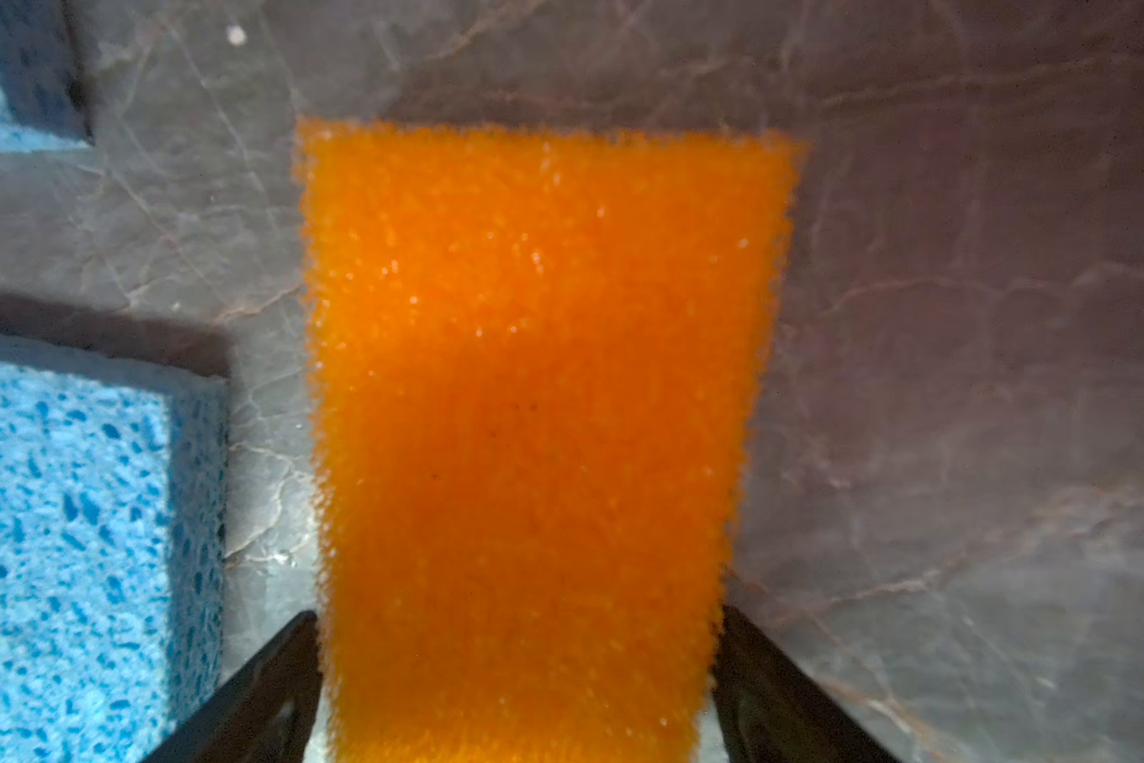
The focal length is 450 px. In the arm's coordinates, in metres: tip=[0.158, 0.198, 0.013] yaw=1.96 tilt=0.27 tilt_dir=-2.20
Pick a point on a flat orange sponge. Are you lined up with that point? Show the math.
Flat orange sponge: at (521, 411)
Where the gripper would land: (504, 640)
Offset right in the image ~ 0.004 m
Offset up in the image ~ 0.051 m
Image right, in the arm's axes = (cos(yaw), sin(yaw)) = (cos(1.96), sin(1.96)) = (-0.379, 0.925)
Image up, in the arm's axes = (-sin(yaw), cos(yaw)) = (-0.925, -0.379)
Move = offset right * image right + offset up * image up = 0.004 * (-0.379, 0.925) + 0.051 * (-0.925, -0.379) = (-0.049, -0.016) m
Goal = tip + move = (0.158, 0.198) + (-0.049, -0.016) = (0.109, 0.182) m
Distance to move = sqrt((-0.049)**2 + (-0.016)**2) = 0.052 m
Lined up (within 0.02 m)? 0.052 >= 0.02, so no
